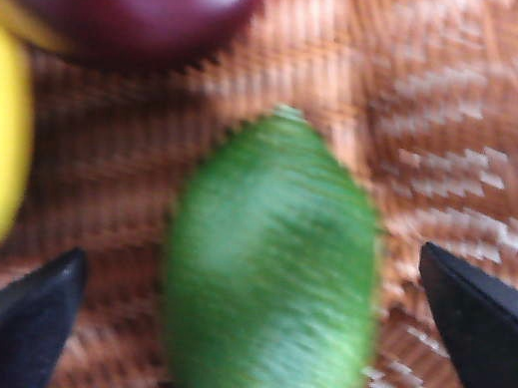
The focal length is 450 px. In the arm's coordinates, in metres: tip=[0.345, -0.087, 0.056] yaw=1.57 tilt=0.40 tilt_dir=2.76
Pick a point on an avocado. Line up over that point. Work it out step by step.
Avocado: pixel (272, 252)
Where the gripper would land: (258, 257)
Error right in the image ≈ -0.001 m
Error up in the image ≈ 0.006 m
Image right, in the arm's axes = (cos(yaw), sin(yaw)) = (cos(1.57), sin(1.57)) = (0.001, 1.000)
Image up, in the arm's axes = (-sin(yaw), cos(yaw)) = (-1.000, 0.001)
Move = error right * image right + error up * image up = -0.001 * (0.001, 1.000) + 0.006 * (-1.000, 0.001) = (-0.006, -0.001) m
Target = tip + move = (0.345, -0.087) + (-0.006, -0.001) = (0.339, -0.088) m
Length of the move = sqrt((-0.006)^2 + (-0.001)^2) = 0.006 m
Lined up before moving (within 0.02 m)? 0.006 < 0.02, so yes
